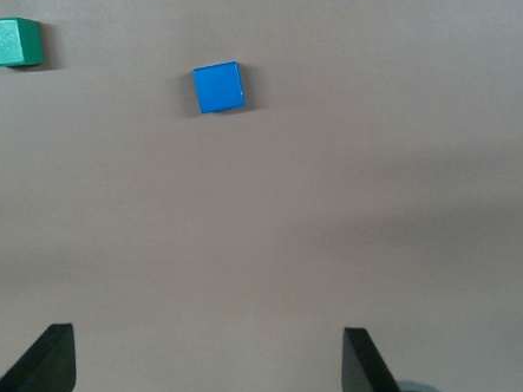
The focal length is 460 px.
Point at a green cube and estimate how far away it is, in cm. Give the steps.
Pixel: (8, 40)
Endpoints: (8, 18), (9, 65)
Span in pixels = √((9 − 8)² + (65 − 18)²) = 47 px
True span ≈ 5.0 cm
Distance = focal length × true span / span in pixels = 460 × 5.0 / 47 = 48.9 cm
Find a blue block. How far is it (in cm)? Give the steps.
Pixel: (218, 82)
Endpoints: (196, 92), (241, 83)
Span in pixels = √((241 − 196)² + (92 − 83)²) = 46 px
True span ≈ 5.1 cm
Distance = focal length × true span / span in pixels = 460 × 5.1 / 46 = 51.0 cm
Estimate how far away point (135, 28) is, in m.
0.539
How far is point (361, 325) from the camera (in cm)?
62.4
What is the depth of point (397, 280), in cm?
60.8
